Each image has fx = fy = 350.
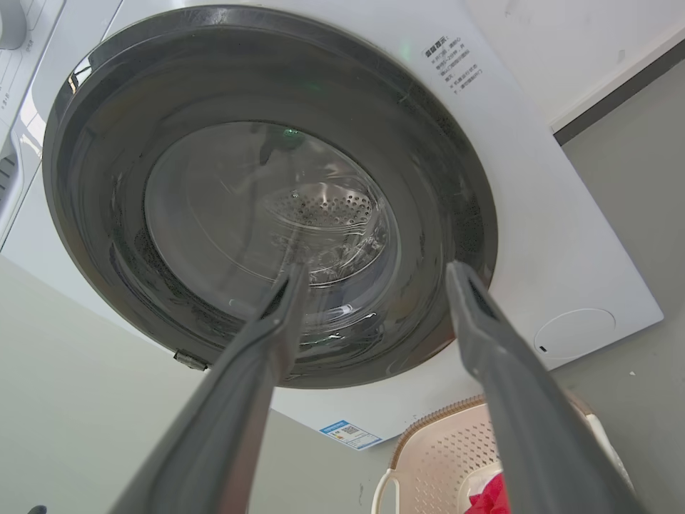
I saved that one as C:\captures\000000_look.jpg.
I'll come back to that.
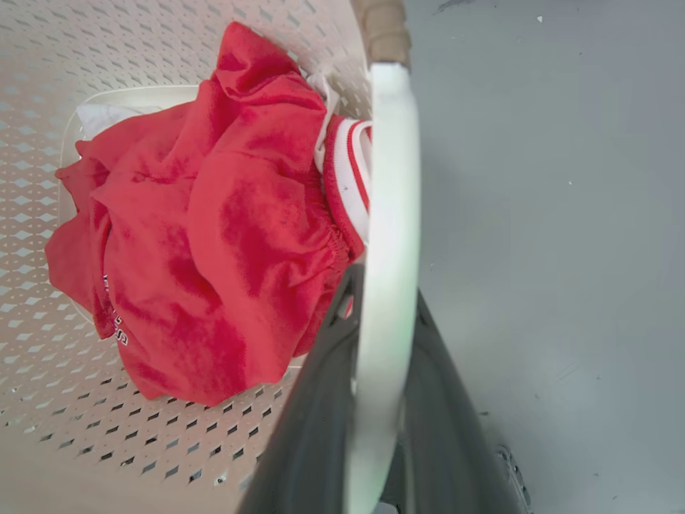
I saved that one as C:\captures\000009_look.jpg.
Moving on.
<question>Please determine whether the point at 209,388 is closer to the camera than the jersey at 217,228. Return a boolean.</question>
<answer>false</answer>
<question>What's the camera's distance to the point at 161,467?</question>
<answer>From the look of it, the point at 161,467 is 17.8 cm from the camera.</answer>
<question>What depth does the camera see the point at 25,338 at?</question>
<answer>In this image, the depth of the point at 25,338 is roughly 23.7 cm.</answer>
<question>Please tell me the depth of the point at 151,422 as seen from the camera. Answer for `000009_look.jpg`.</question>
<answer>Looking through the camera, the point at 151,422 is about 20.1 cm away.</answer>
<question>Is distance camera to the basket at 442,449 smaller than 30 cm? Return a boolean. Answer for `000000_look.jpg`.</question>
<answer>false</answer>
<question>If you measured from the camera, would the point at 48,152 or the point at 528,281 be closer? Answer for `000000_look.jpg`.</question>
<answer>In the depth comparison of the point at 48,152 and the point at 528,281, the closer one is the point at 48,152.</answer>
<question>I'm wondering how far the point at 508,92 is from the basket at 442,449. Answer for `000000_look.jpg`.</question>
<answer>A string stretched from the basket at 442,449 to the point at 508,92 would measure 51.7 cm.</answer>
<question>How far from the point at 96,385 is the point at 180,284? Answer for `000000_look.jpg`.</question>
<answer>Taking depth into account, the point at 180,284 and the point at 96,385 are 83.1 cm apart.</answer>
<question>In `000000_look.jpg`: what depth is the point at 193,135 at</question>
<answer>In camera coordinates, the point at 193,135 has a depth of 35.2 cm.</answer>
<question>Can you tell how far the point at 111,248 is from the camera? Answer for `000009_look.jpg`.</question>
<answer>The point at 111,248 is at a depth of 20.8 cm.</answer>
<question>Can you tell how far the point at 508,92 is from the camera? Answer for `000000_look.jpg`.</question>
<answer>Relative to the camera, the point at 508,92 sits at a depth of 30.2 cm.</answer>
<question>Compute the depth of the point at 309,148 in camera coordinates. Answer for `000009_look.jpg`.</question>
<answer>The camera is separated from the point at 309,148 by 18.2 cm.</answer>
